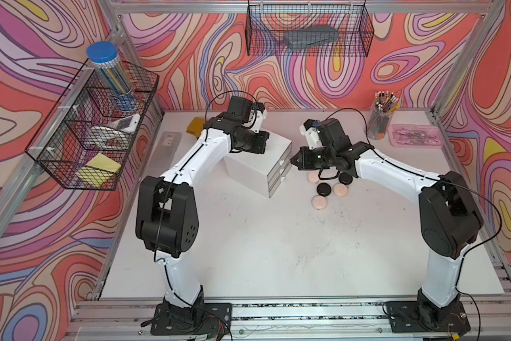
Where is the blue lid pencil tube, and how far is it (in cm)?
(105, 56), 71.0 cm
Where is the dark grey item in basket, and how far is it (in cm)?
(323, 33), 89.5 cm
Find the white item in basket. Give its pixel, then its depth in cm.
(128, 124), 74.3 cm
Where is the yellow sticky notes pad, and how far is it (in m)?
(96, 172), 0.644 m
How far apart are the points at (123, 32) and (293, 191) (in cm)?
76.8
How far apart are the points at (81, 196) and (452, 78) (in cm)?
131.7
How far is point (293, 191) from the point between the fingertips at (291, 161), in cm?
12.9
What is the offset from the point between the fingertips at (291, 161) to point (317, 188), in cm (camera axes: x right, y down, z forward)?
9.0, 9.7, 7.2
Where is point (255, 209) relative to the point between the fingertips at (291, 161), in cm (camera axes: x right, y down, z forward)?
-11.9, 16.3, 5.0
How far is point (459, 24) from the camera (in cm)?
98.4
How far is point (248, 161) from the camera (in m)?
0.892
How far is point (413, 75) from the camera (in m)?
1.148
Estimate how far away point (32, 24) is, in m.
0.642
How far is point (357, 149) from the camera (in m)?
0.690
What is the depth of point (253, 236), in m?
0.910
